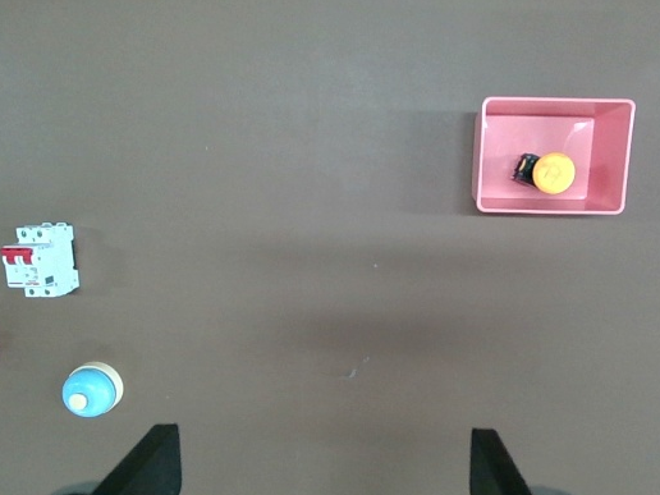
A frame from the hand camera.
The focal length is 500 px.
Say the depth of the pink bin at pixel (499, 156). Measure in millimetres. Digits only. 535
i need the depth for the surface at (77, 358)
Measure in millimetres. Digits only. 619
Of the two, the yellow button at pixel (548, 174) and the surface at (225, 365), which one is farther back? surface at (225, 365)
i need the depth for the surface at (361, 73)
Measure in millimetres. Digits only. 536
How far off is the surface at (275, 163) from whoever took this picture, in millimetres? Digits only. 559
